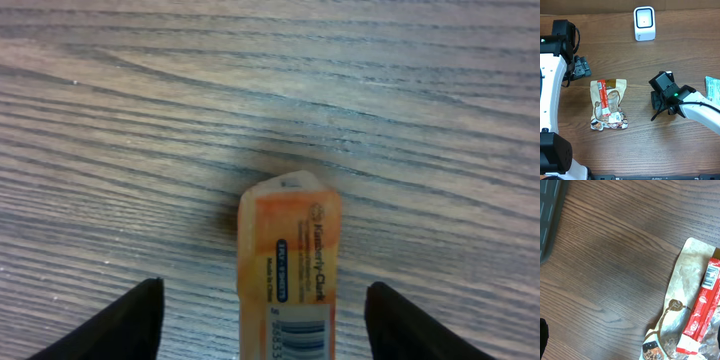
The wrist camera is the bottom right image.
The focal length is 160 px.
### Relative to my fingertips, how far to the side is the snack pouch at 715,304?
I'd say 12.1 cm right.

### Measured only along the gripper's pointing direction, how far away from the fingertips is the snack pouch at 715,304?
Looks like 11.3 cm.

